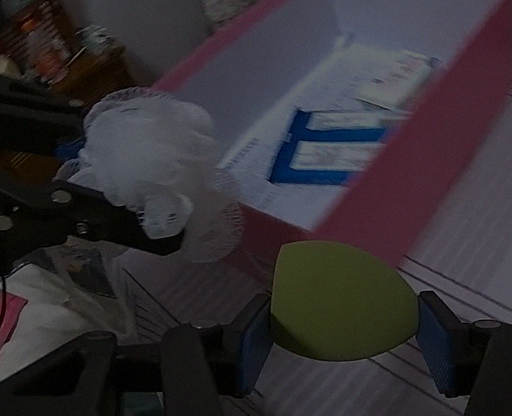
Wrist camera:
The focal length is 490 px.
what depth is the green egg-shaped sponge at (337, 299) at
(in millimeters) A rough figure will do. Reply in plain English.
145 mm from the camera.
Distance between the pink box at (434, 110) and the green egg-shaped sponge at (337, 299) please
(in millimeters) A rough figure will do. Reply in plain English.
About 171 mm apart.
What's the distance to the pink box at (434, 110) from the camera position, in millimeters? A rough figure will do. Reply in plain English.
Around 268 mm.
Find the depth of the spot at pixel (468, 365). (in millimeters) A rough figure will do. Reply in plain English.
Estimated at 102 mm.
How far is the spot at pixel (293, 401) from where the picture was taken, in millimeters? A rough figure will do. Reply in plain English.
Its depth is about 277 mm.
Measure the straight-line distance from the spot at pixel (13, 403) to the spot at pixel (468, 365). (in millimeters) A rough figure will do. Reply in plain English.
Estimated: 97 mm.
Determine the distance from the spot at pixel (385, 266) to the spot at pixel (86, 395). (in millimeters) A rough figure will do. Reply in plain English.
Best guess: 99 mm.
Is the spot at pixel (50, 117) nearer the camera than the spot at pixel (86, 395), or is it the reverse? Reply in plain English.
The spot at pixel (86, 395), it seems.
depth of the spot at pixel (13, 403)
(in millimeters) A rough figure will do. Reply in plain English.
Estimated at 70 mm.
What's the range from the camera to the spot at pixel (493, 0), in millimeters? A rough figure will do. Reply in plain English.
332 mm, roughly.
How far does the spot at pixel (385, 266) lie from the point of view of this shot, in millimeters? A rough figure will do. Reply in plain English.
About 146 mm from the camera.
